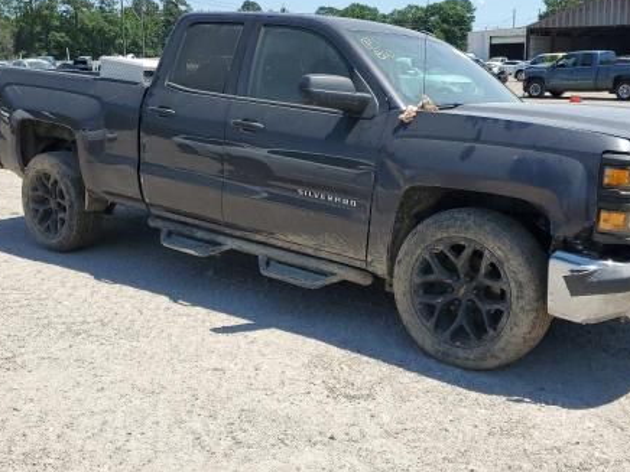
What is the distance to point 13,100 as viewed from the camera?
19.6 ft

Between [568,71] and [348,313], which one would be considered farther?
[568,71]

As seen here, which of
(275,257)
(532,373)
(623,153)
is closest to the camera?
(623,153)

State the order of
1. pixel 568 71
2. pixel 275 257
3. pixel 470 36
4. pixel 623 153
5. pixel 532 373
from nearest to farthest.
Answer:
pixel 623 153 → pixel 532 373 → pixel 275 257 → pixel 568 71 → pixel 470 36

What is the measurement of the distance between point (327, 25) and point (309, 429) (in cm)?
243

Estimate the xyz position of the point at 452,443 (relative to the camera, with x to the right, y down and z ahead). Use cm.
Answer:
(60, 90, 309)

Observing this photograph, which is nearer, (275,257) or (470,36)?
(275,257)

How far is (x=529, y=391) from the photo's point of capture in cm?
356

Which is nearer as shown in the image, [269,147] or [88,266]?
[269,147]

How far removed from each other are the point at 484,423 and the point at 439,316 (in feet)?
2.55

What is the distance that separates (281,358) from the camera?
393cm

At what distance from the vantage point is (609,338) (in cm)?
420

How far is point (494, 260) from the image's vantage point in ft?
11.8

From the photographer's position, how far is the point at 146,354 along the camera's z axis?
13.1ft

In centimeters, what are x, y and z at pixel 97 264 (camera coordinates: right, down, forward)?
(-170, 22, 564)

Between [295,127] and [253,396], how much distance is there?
1.63 meters

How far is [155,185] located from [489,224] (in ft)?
8.30

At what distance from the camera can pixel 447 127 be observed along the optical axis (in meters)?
3.72

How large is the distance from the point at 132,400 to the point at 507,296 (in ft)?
6.32

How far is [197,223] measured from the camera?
4982 mm

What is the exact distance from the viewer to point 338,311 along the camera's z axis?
15.3 ft

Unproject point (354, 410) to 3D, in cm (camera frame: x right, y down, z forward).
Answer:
(19, 83, 337)

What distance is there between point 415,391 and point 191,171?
220 centimetres
